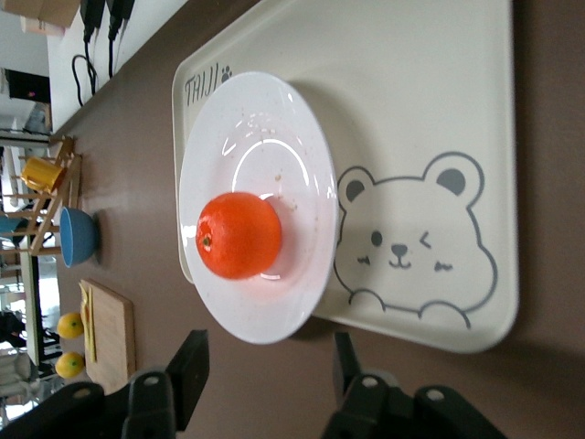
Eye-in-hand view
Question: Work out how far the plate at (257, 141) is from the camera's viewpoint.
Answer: 33.0 centimeters.

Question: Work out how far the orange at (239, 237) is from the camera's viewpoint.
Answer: 26.1 centimeters.

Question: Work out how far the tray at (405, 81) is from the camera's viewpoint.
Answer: 22.3 centimeters.

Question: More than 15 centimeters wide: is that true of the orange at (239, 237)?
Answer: Nope.

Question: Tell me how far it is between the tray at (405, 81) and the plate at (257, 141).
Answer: 15.1 centimeters.

